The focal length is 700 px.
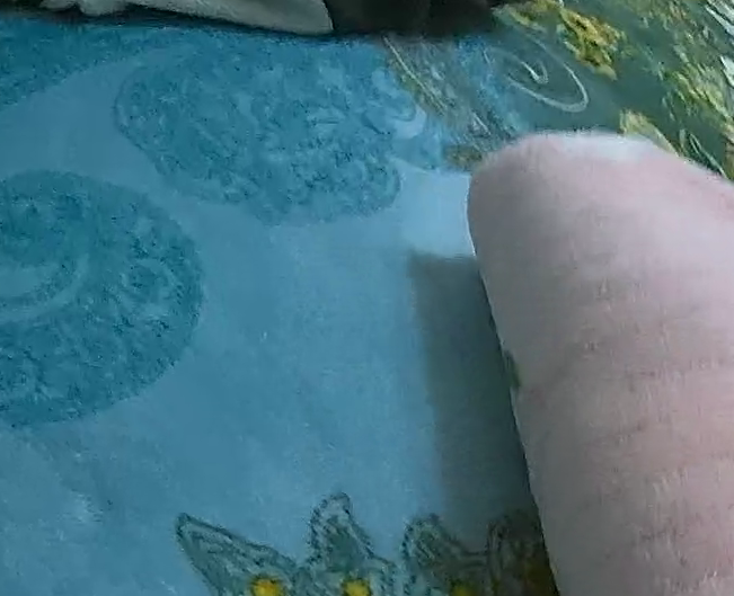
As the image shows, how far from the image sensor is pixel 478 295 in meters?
0.267

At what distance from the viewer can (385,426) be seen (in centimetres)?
21.3

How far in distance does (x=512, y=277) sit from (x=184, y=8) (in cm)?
21.1

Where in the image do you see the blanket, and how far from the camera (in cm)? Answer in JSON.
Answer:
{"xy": [23, 437], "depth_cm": 16.8}

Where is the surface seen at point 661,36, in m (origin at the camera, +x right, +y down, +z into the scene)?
(0.263, -0.271, 0.598)

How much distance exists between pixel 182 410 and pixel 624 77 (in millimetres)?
427

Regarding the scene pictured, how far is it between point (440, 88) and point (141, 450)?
0.821 ft

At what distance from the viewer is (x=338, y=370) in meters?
0.221

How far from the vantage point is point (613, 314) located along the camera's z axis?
0.593ft

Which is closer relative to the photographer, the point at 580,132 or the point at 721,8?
the point at 580,132

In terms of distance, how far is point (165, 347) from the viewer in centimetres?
20.2

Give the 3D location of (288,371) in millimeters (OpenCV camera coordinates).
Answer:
(-24, 22, 213)

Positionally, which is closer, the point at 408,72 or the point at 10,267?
the point at 10,267

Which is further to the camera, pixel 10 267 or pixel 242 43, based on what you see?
pixel 242 43

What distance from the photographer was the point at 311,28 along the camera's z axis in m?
0.331

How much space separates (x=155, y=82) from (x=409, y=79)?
13.1 centimetres

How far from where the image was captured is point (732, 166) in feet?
1.582

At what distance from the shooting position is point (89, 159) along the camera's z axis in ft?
0.778
